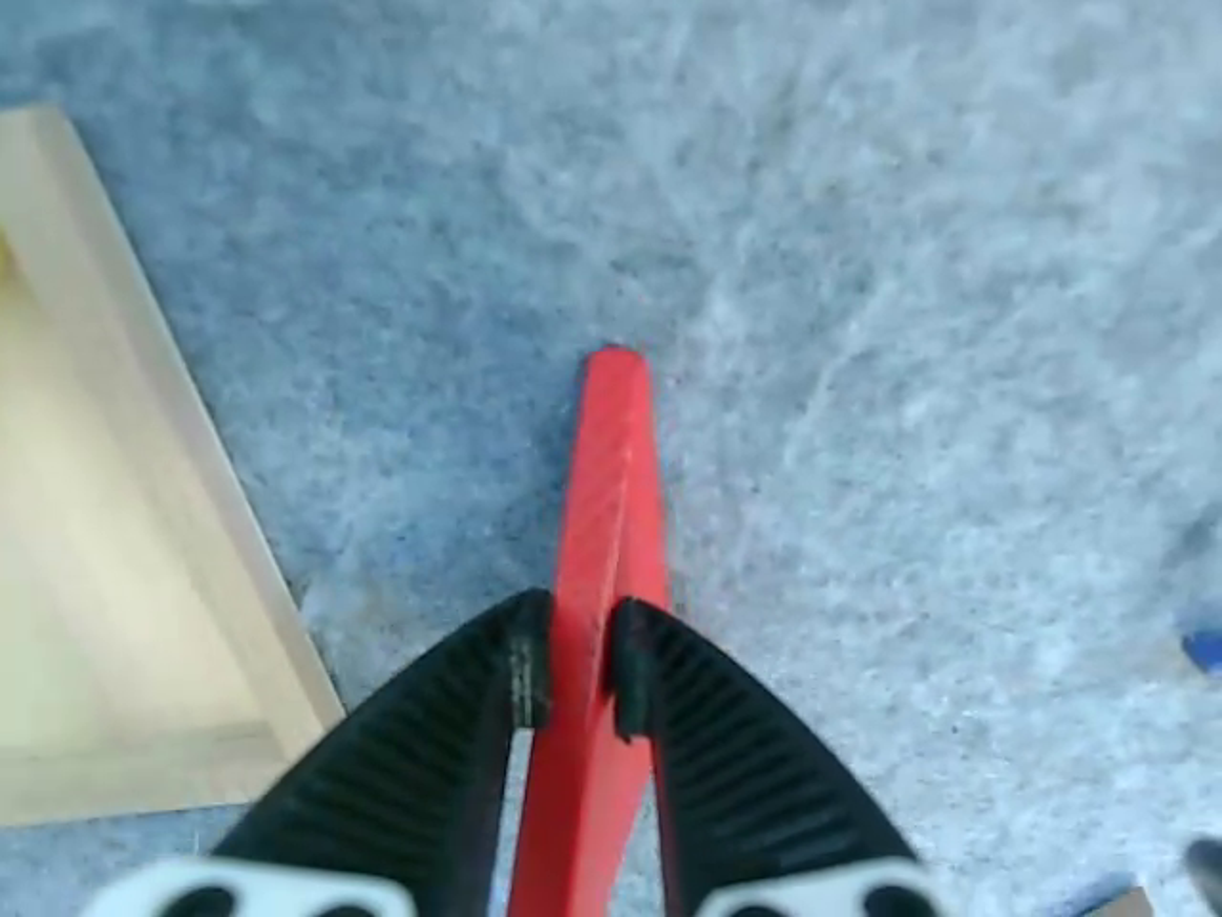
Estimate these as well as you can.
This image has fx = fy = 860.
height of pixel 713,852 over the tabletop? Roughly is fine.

63 mm

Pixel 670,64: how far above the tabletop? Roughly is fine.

0 mm

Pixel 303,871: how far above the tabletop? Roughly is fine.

68 mm

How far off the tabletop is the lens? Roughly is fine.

113 mm

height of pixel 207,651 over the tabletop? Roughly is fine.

0 mm

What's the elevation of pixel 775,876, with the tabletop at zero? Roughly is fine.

66 mm

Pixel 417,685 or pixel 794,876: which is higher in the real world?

pixel 794,876

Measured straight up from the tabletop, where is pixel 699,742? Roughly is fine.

48 mm

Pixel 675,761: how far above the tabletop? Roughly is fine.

50 mm

